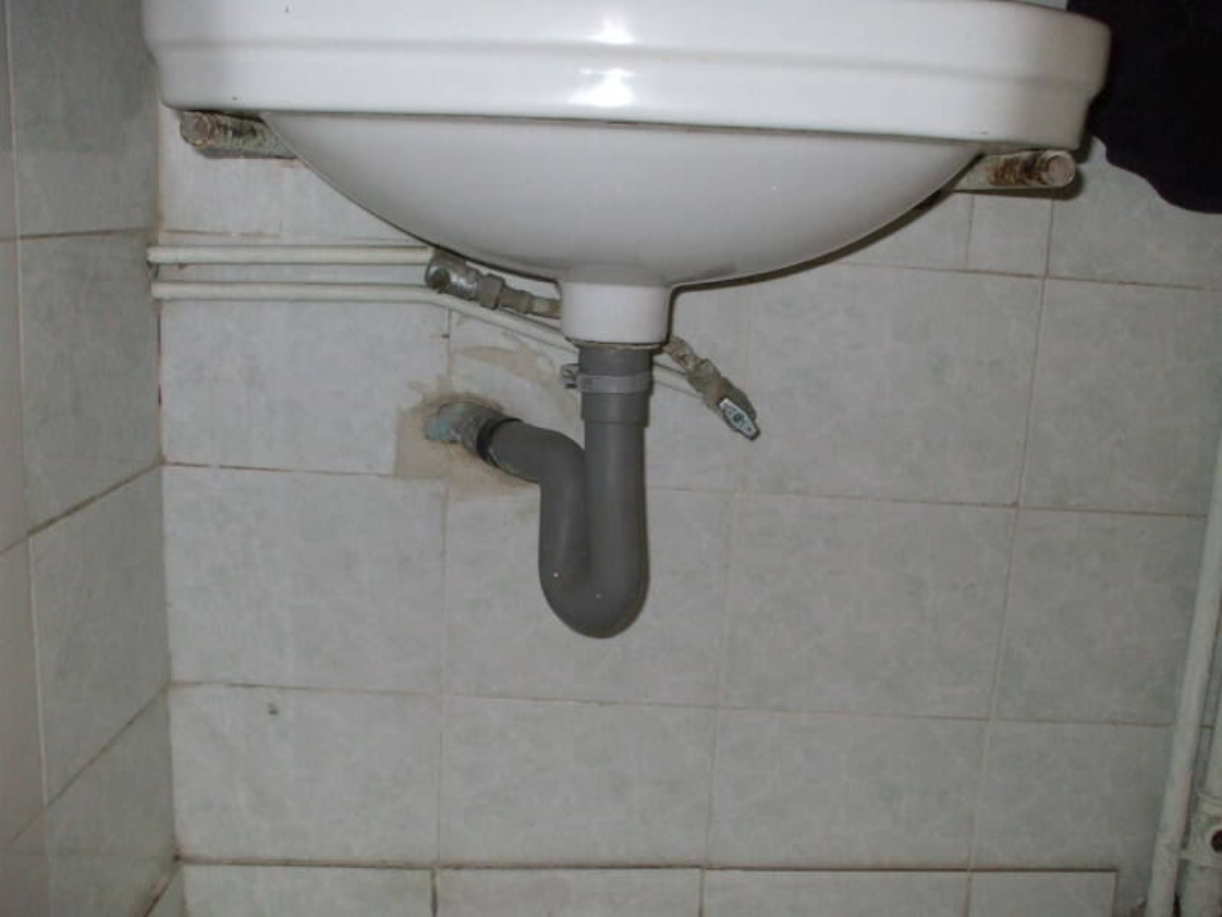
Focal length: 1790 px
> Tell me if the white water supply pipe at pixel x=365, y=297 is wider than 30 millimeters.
no
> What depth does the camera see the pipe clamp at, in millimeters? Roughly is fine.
Roughly 1107 millimeters from the viewpoint.
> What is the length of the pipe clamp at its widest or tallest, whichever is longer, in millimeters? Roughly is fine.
Around 55 millimeters, longest side.
